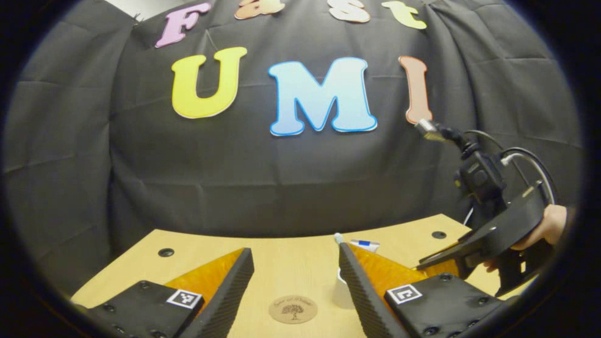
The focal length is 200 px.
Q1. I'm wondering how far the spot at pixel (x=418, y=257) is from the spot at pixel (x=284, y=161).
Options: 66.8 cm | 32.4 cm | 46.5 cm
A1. 66.8 cm

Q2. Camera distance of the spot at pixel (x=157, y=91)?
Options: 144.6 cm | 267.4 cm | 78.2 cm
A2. 78.2 cm

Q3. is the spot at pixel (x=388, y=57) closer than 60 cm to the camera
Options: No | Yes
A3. No

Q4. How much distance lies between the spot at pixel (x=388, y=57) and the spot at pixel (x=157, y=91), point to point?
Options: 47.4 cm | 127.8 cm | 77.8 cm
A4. 127.8 cm

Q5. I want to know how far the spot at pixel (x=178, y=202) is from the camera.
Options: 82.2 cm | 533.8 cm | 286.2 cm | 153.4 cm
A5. 82.2 cm

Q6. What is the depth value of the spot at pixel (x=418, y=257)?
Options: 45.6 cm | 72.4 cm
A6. 45.6 cm

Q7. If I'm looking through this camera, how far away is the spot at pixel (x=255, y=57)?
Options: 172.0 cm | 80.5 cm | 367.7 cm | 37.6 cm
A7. 80.5 cm

